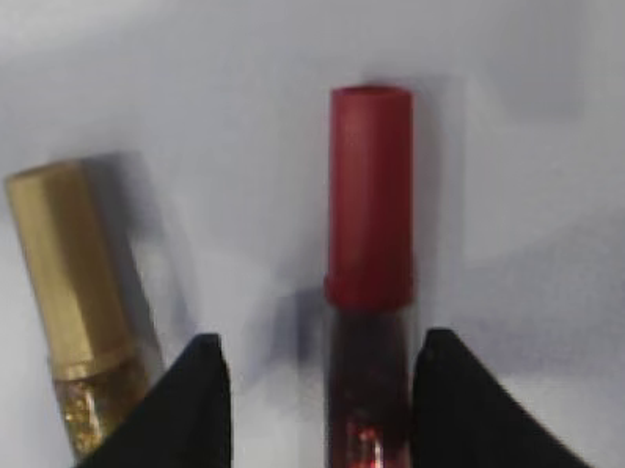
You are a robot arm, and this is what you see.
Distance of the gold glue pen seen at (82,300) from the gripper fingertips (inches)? 1.5
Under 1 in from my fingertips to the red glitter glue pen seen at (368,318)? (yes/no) yes
